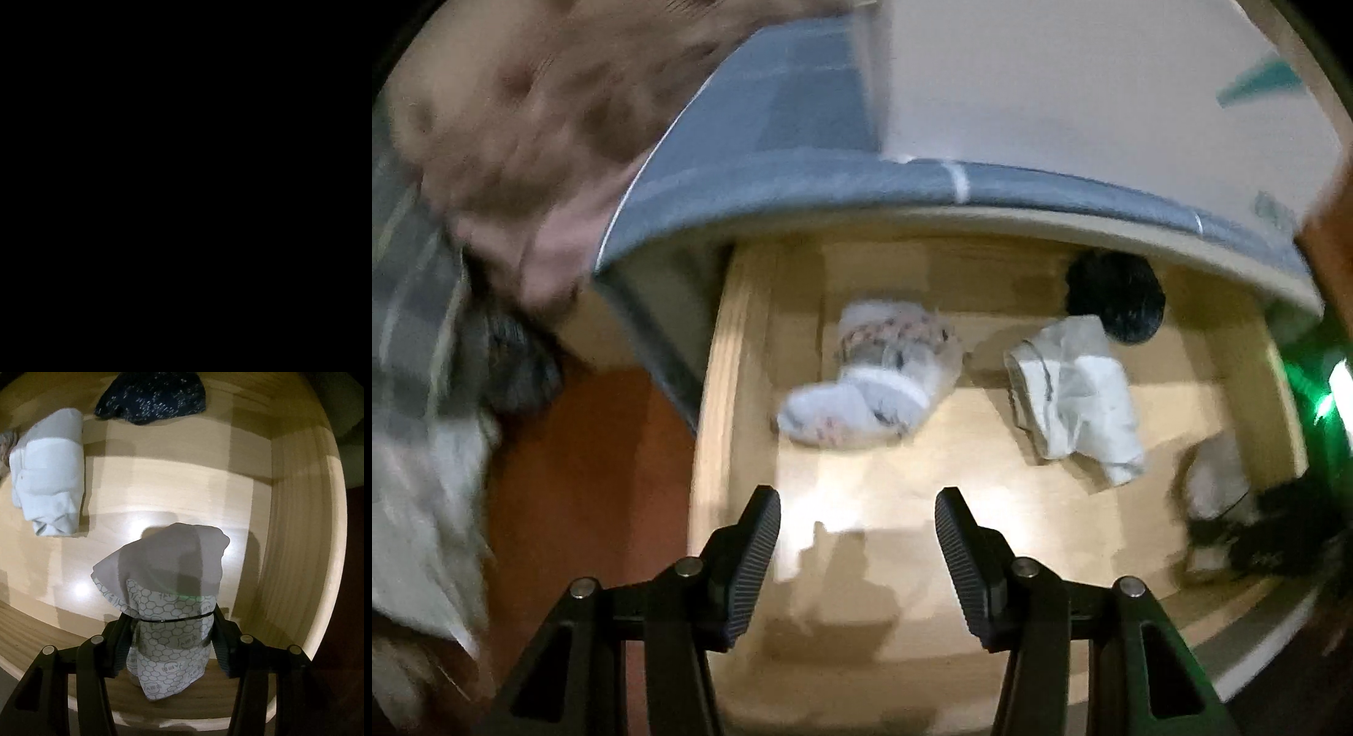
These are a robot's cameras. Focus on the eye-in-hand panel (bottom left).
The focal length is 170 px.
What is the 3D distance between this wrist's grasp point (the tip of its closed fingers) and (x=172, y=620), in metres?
0.039

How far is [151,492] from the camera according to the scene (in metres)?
0.125

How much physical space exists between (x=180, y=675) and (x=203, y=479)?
0.465 feet

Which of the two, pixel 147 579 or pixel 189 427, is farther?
pixel 189 427

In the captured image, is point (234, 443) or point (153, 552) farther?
point (234, 443)

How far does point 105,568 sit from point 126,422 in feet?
0.417

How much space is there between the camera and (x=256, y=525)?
13.4 cm

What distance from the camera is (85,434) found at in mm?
110

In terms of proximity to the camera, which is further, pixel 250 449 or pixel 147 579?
pixel 250 449

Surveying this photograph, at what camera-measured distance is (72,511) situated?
0.112m

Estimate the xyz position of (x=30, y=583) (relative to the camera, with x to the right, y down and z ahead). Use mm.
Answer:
(-157, 28, 126)

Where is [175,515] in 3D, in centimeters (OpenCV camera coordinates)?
(-0.4, -2.9, 12.9)

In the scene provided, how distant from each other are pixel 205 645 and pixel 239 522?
3.76 inches

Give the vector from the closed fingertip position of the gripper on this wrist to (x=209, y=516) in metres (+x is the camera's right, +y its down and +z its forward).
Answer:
(0.027, -0.072, 0.004)

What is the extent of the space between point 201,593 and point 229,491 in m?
0.086

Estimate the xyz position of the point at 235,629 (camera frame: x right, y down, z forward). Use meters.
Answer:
(0.031, 0.042, 0.088)

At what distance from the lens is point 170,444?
0.396 feet

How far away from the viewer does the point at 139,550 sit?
9.3cm

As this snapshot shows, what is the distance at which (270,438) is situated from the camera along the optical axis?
12.6cm

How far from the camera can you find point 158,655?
88 millimetres

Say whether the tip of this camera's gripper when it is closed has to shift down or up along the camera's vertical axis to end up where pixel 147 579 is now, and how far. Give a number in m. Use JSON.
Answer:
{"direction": "up", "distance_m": 0.029}

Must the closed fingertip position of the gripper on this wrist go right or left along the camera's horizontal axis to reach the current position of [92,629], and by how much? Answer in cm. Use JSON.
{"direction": "left", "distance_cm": 7.8}

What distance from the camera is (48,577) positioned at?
12.7 cm

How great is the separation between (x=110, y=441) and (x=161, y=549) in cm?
10.7

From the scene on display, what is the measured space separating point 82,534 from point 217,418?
157 millimetres
